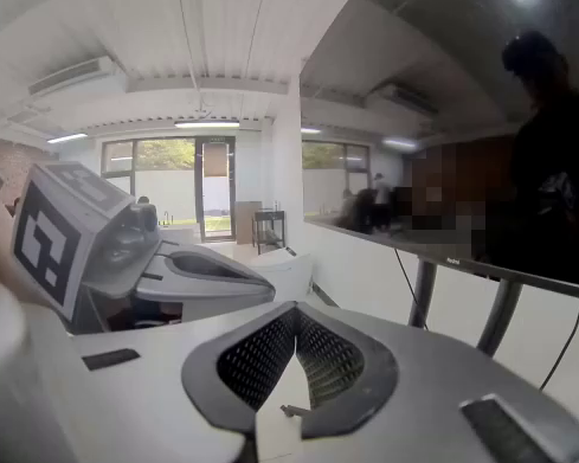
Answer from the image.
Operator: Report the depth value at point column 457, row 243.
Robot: It's roughly 20.4 cm from the lens.
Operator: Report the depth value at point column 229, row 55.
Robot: It's roughly 148.9 cm from the lens.
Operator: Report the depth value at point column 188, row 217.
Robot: It's roughly 363.9 cm from the lens.
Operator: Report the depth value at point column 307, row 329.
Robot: It's roughly 9.4 cm from the lens.
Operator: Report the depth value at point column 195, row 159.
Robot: It's roughly 344.8 cm from the lens.
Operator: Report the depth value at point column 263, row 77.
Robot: It's roughly 202.9 cm from the lens.
